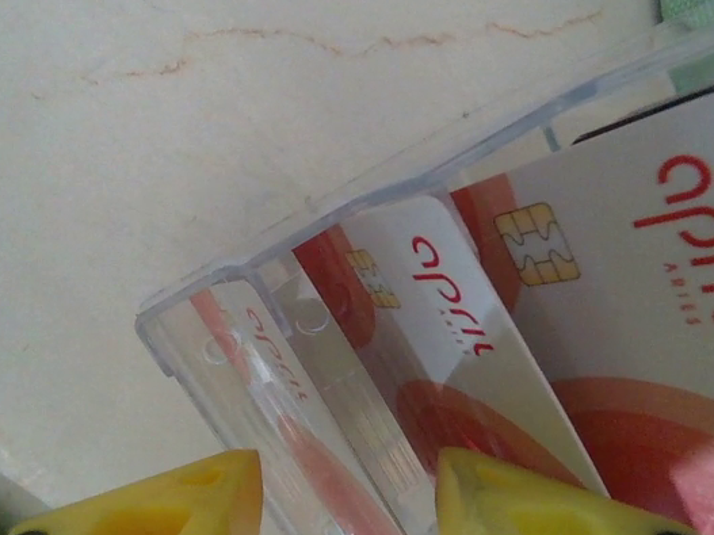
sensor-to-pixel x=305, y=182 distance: 13.2 centimeters
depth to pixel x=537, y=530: 7.1 centimeters
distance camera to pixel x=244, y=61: 12.6 centimeters
